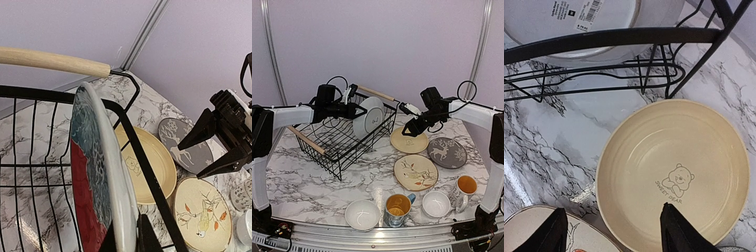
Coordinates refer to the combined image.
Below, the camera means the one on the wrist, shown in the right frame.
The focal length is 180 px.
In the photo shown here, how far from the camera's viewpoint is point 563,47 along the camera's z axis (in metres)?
0.099

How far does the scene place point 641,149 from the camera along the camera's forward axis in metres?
0.226

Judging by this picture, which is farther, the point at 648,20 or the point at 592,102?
the point at 592,102

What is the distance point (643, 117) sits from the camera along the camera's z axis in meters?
0.222

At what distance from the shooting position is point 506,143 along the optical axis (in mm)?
228

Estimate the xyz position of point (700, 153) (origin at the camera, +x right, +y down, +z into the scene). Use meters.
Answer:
(0.094, 0.036, 0.226)

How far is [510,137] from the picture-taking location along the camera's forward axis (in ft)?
0.754

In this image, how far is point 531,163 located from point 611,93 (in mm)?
149

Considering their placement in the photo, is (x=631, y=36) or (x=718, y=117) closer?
(x=631, y=36)

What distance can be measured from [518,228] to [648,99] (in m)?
0.255

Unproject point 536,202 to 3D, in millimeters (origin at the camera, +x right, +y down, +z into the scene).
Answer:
(-126, 107, 211)

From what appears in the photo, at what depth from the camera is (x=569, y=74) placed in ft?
0.833

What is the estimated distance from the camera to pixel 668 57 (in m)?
0.264

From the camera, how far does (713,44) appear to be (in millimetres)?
107

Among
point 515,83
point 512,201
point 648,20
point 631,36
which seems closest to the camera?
point 631,36

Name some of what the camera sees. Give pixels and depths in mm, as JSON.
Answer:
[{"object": "pale yellow plate", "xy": [677, 168], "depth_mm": 223}]

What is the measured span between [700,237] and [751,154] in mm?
231

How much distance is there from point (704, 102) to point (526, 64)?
29.2 centimetres
